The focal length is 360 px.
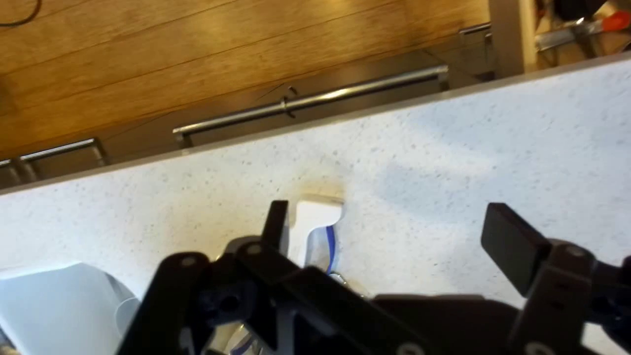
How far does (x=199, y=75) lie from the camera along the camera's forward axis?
4.232ft

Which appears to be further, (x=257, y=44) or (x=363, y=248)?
(x=257, y=44)

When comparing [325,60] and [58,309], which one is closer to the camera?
[58,309]

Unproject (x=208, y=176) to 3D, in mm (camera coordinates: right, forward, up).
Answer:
(-116, 385, 3)

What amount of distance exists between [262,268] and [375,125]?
0.25 metres

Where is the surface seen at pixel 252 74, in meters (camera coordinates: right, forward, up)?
(-0.227, 1.260, 0.364)

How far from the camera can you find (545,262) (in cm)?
11.5

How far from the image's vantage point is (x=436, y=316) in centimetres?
9.0

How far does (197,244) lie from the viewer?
42.3 cm

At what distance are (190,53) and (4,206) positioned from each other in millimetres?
940

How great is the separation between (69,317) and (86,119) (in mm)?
1135

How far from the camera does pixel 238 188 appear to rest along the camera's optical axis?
1.263ft

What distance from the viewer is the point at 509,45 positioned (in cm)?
38.7

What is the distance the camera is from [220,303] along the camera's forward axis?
0.368 ft

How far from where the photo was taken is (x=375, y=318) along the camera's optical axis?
7.8 cm

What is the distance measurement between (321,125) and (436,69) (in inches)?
5.49

